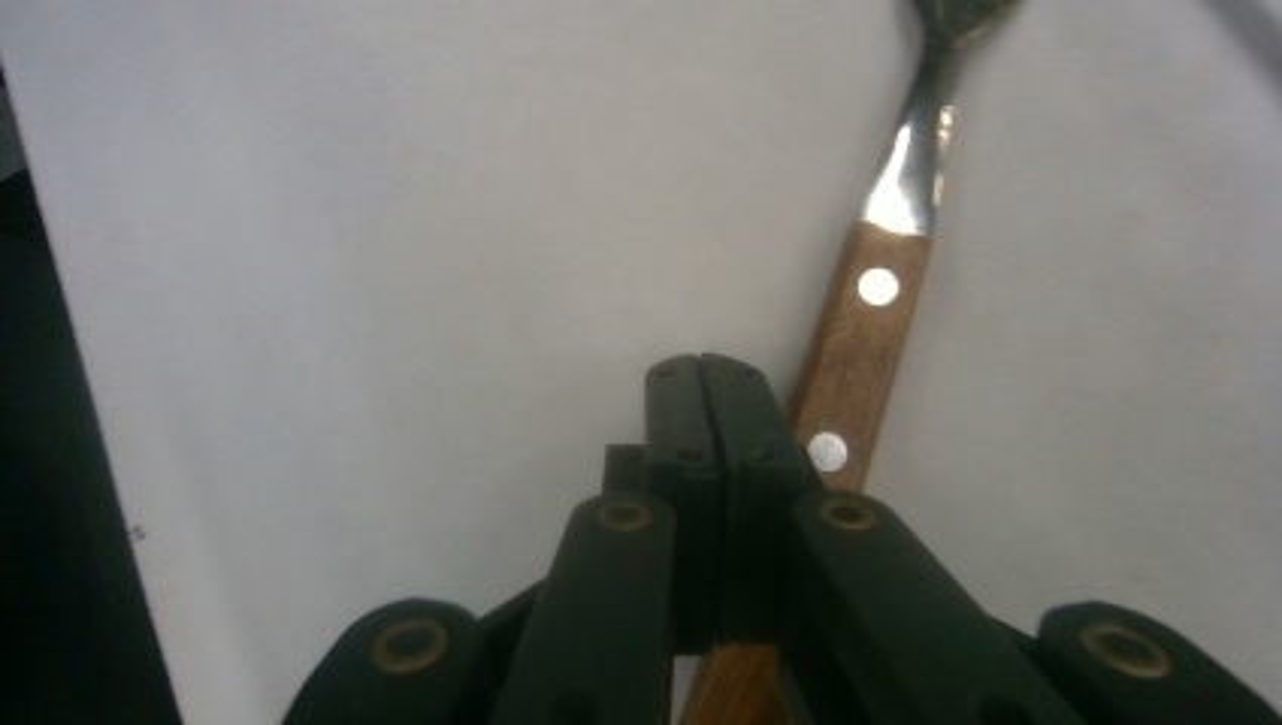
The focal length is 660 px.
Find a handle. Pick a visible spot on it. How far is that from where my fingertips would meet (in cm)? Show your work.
Where the fingertips would meet: pixel (692, 400), depth ~ 11.2 cm
Handle: pixel (857, 342), depth ~ 11.1 cm
Ahead = object depth - fingertip depth = 11.1 - 11.2 = -0.1 cm
Right of the fingertips ~ 2.8 cm
Down from the fingertips ~ -1.0 cm
Total distance = sqrt(ahead**2 + right**2 + down**2) = sqrt((-0.1)**2 + 2.8**2 + (-1.0)**2) = 3.0 cm
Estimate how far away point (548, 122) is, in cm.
12.9
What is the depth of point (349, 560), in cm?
11.7
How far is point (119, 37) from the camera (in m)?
0.147
